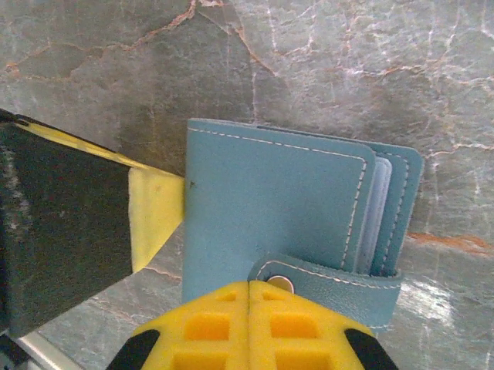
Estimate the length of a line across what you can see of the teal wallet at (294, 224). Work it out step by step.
Physical size ≈ 7.8 cm
Edges: (185, 208), (402, 240)
Size in the image = √((402 - 185)² + (240 - 208)²) = 219 px
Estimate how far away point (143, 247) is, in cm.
10.0
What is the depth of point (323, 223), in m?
0.095
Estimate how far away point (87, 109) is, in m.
0.153
